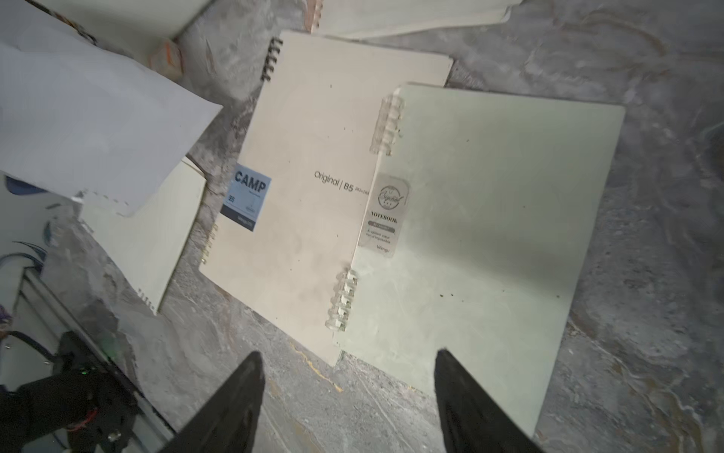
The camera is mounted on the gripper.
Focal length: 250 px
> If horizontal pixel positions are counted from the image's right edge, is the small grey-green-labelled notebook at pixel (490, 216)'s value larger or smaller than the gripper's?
smaller
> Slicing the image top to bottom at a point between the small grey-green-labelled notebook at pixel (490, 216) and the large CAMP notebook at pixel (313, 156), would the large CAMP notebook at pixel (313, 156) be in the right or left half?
left
